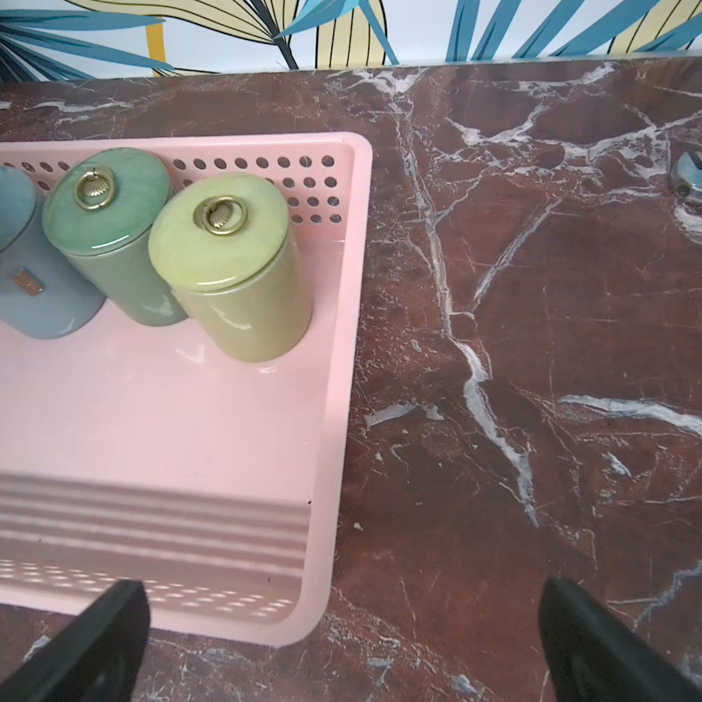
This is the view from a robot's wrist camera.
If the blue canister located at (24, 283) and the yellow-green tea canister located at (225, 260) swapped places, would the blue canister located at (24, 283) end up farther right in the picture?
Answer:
yes
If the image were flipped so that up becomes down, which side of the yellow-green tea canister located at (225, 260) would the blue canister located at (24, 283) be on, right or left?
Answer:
left
